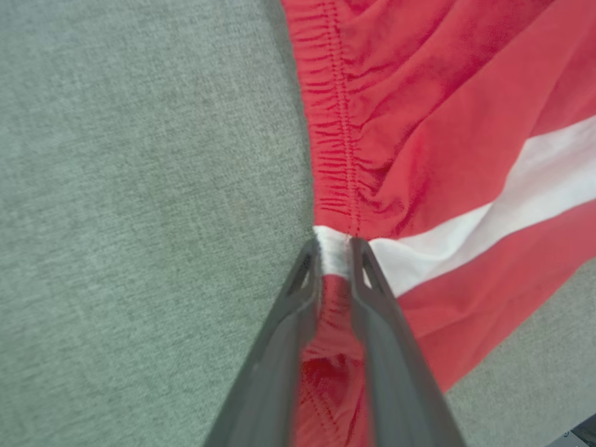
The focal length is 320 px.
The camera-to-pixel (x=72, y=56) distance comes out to 119 millimetres.
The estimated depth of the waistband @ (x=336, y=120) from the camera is 121 millimetres.
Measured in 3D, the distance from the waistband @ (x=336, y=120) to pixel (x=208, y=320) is 88 millimetres.
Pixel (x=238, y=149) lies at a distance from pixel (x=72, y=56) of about 65 millimetres.
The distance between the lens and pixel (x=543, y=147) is 123 millimetres.
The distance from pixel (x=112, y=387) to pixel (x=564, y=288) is 204 millimetres.
